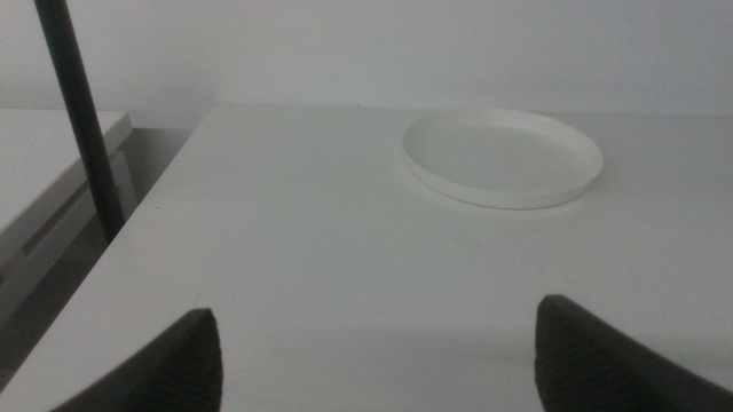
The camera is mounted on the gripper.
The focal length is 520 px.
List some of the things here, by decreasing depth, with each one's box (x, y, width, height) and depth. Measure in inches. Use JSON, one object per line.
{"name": "white round tray", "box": [403, 109, 199, 100], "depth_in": 20.1}
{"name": "black metal pole", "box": [36, 0, 89, 243], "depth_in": 13.1}

